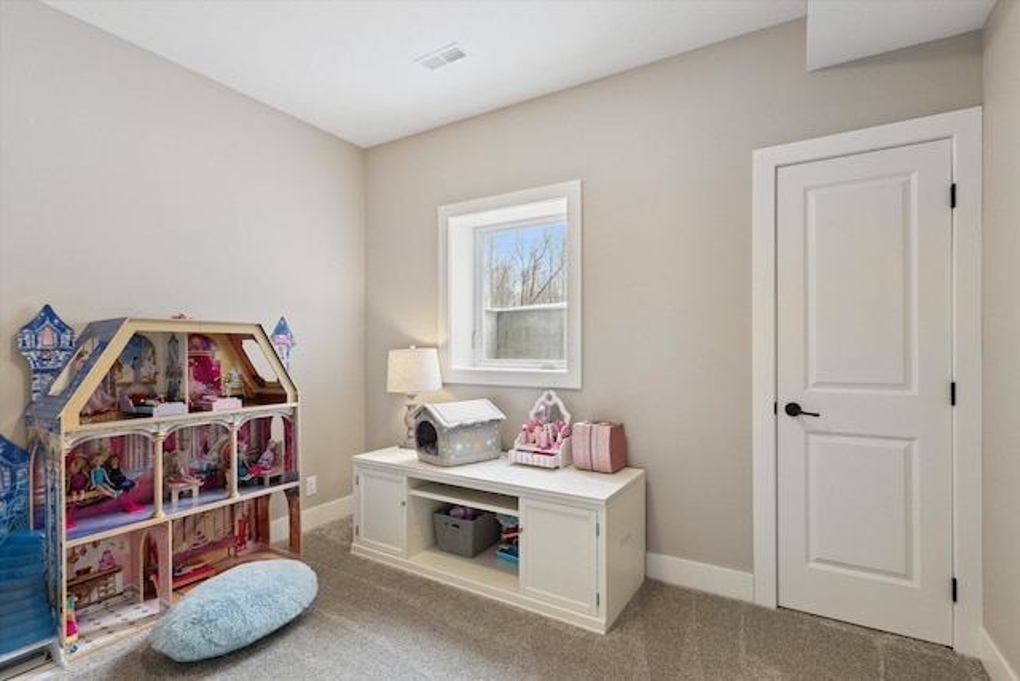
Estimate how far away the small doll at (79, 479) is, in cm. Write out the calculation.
Opposite edges: (78, 455), (78, 501)
Real size ≈ 19.8 cm
Size in the image = 501 - 455 = 46 px
Focal length ≈ 500 px
Depth = focal length · real size / size in the image = 500 · 19.8 / 46 = 215.2 cm
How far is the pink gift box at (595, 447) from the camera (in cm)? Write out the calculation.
Opposite edges: (571, 447), (626, 447)
Real size ≈ 27.6 cm
Size in the image = 626 - 571 = 55 px
Depth = focal length · real size / size in the image = 500 · 27.6 / 55 = 250.9 cm
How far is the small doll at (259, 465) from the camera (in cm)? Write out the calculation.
Opposite edges: (249, 447), (248, 483)
Real size ≈ 19.6 cm
Size in the image = √((249 - 248)² + (483 - 447)²) = 36 px
Depth = focal length · real size / size in the image = 500 · 19.6 / 36 = 272.2 cm
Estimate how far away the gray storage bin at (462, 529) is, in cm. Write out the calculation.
Opposite edges: (433, 532), (501, 532)
Real size ≈ 36.7 cm
Size in the image = 501 - 433 = 68 px
Depth = focal length · real size / size in the image = 500 · 36.7 / 68 = 269.9 cm
